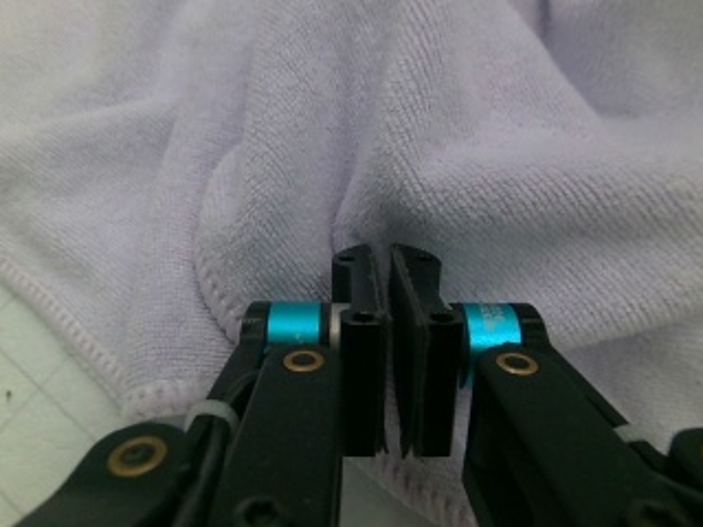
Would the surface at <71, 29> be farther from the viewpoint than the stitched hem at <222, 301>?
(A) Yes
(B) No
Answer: A
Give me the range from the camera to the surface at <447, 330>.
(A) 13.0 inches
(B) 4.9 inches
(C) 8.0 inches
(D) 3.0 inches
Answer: D
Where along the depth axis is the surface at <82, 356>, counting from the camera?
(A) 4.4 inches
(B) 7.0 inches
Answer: A
